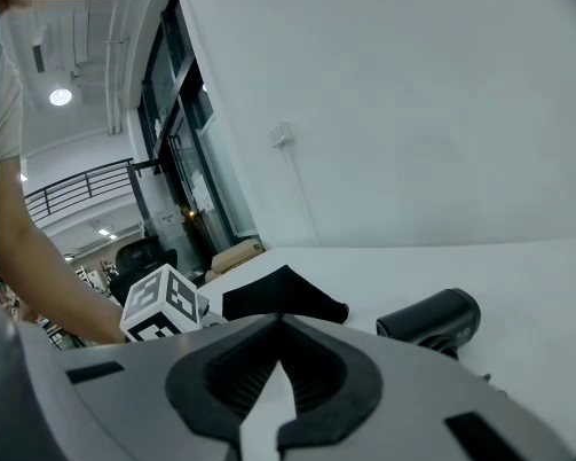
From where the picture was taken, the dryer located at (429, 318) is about 15 cm away.
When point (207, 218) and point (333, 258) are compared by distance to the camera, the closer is point (333, 258).
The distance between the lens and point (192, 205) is 233 cm.
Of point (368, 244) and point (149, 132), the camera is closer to point (368, 244).
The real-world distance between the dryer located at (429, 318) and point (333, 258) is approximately 42 cm.
